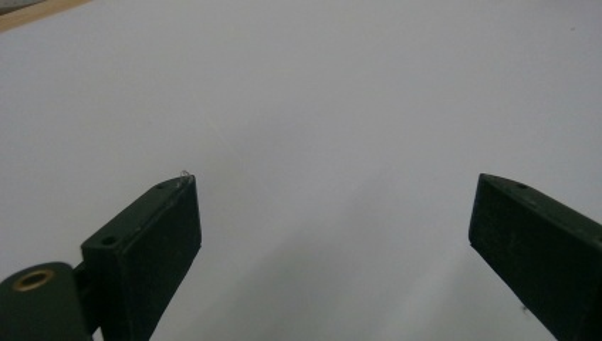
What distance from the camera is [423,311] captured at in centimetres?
12.8

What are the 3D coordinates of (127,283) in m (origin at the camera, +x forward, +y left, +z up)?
(0.060, 0.034, -0.022)

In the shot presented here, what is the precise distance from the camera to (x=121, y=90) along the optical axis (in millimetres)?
215

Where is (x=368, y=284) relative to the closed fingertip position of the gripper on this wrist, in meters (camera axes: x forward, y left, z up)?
(0.021, -0.020, -0.043)

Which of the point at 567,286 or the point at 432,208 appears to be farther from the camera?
the point at 432,208

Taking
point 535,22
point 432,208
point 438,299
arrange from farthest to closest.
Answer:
1. point 535,22
2. point 432,208
3. point 438,299

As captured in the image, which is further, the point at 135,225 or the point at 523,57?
the point at 523,57

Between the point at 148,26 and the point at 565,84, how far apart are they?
1.055ft

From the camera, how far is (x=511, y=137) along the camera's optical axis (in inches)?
7.13

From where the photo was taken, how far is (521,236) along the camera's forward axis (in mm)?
76

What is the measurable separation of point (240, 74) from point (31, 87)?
15.0 centimetres

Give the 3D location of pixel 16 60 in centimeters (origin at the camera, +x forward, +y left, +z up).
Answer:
(23.8, 22.2, 8.6)

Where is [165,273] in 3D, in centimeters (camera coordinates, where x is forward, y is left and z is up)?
(7.4, 3.3, -2.5)

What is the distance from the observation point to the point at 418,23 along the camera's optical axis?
0.838ft

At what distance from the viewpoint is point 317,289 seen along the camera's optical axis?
13.5 centimetres

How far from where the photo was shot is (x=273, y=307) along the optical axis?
0.13m

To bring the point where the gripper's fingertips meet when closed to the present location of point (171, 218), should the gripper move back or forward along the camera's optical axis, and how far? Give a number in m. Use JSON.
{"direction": "back", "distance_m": 0.037}

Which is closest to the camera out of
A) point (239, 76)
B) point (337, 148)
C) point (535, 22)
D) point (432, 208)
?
point (432, 208)

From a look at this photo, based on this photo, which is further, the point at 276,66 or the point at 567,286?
the point at 276,66

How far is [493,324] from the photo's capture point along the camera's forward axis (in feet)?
0.41

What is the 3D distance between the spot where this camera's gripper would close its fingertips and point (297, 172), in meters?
0.06

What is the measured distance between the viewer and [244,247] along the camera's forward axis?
0.482 ft

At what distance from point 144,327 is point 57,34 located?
29.8cm

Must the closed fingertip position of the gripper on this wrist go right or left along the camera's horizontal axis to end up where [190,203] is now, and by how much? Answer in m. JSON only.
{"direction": "left", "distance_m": 0.041}

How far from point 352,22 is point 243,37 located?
0.09 m

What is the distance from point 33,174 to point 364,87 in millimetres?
208

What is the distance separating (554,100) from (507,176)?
0.08m
